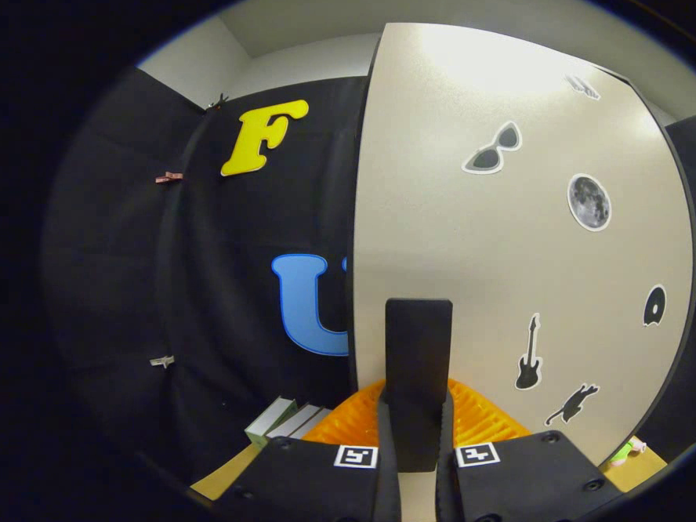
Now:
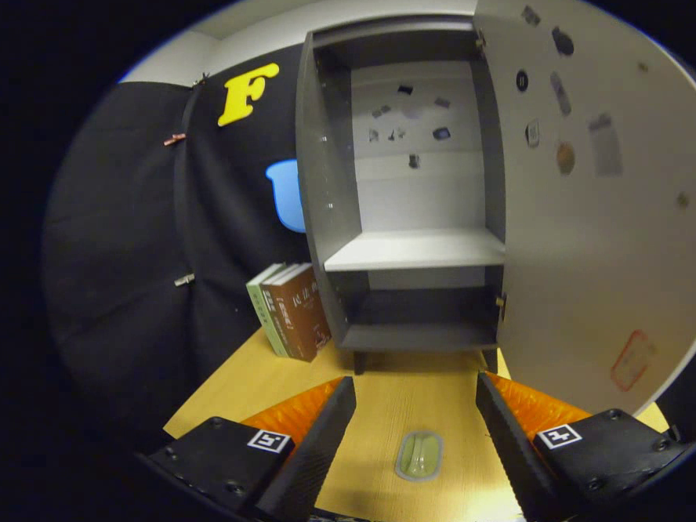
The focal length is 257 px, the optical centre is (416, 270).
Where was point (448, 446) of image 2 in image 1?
out of view
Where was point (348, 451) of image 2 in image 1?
out of view
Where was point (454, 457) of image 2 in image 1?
out of view
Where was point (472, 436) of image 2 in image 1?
out of view
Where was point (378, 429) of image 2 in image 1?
out of view
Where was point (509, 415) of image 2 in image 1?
on the gripper
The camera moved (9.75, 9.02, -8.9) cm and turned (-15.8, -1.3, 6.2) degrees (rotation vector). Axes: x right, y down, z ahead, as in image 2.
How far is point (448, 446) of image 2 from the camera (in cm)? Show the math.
Same point in image 1: out of view, so can't triangulate
Depth by eye ≈ 16.8 cm
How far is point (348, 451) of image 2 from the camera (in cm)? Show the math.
Same point in image 1: out of view, so can't triangulate
Depth by eye ≈ 16.5 cm
